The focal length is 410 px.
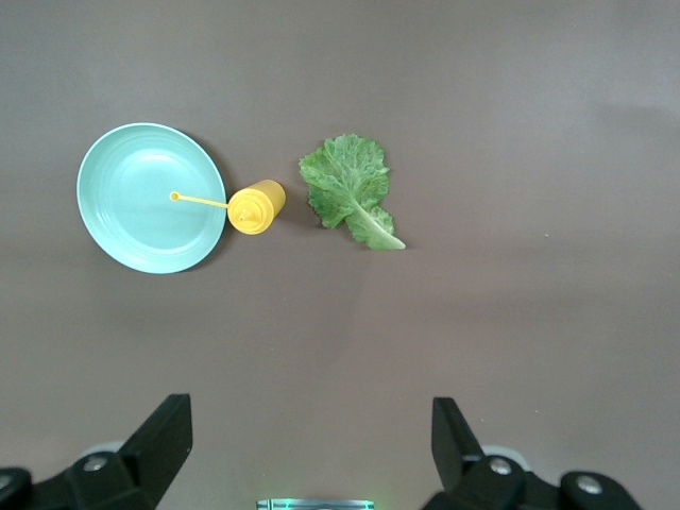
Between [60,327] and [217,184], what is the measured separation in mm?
339

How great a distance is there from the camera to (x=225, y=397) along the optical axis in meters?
0.638

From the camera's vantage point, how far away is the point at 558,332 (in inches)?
23.84

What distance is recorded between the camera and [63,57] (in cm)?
52.2

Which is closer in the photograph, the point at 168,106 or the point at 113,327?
the point at 168,106

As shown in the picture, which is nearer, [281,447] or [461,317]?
[461,317]

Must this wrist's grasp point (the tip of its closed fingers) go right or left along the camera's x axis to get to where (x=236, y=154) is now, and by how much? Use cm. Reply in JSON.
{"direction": "left", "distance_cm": 13.2}

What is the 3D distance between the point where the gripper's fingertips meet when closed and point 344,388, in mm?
489

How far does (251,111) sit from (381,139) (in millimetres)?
175

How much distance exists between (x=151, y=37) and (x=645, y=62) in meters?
0.626

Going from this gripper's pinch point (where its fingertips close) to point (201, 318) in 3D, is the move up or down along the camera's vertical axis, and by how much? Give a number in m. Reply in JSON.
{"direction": "down", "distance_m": 0.031}

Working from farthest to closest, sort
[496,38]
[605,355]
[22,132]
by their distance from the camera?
[605,355], [22,132], [496,38]

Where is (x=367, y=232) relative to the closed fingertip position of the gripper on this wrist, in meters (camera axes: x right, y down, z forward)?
(0.043, -0.093, 0.386)

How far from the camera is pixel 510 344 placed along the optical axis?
61.1 cm

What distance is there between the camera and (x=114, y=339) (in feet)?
2.023

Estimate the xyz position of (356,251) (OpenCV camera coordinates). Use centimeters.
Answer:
(1.9, -0.8, 58.1)

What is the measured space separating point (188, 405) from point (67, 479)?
5.3cm

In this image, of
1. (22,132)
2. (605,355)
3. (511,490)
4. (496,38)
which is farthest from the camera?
(605,355)

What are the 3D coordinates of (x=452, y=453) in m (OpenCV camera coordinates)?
(0.032, 0.058, 0.121)

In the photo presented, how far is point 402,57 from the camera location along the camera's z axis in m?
0.518

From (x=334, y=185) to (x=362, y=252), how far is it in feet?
0.345

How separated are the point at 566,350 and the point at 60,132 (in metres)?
0.780

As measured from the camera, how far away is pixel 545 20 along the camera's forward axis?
50.6cm

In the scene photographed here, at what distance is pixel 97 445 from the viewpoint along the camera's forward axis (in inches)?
26.05

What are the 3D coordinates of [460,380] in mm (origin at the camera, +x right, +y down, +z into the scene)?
(180, 190, 626)

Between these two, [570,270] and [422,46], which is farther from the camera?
[570,270]

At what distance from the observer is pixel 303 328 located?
60.9 centimetres
